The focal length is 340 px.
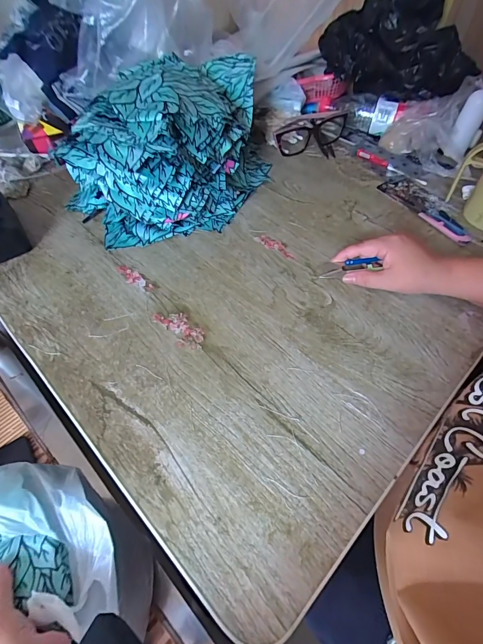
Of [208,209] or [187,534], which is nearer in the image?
[187,534]

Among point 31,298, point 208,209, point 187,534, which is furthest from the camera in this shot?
point 208,209

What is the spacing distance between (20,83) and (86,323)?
416mm

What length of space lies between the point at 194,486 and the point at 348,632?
268mm

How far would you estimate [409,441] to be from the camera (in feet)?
1.061

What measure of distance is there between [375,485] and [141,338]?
10.99 inches

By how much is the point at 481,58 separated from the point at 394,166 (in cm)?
46.6

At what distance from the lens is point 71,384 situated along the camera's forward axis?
13.97 inches

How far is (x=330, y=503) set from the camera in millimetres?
294

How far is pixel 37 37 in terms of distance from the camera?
0.495 metres

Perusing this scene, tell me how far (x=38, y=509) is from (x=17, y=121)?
0.577m

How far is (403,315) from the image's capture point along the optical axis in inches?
15.97

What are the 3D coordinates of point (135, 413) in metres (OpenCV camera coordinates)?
(-0.106, 0.092, 0.337)

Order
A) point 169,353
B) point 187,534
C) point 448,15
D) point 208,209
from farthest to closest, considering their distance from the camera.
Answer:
point 448,15
point 208,209
point 169,353
point 187,534

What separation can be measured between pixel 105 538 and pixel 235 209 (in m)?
0.450

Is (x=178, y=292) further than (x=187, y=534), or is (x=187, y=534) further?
(x=178, y=292)

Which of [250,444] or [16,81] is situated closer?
[250,444]

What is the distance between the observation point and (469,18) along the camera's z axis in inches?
24.75

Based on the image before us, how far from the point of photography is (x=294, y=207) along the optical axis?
1.694 ft

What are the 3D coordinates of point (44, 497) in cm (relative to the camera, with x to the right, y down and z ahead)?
(-23.7, 21.1, 40.5)

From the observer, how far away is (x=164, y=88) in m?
0.433

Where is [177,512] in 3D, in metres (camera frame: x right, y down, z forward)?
(-0.055, 0.164, 0.290)

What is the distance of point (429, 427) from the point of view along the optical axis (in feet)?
1.080
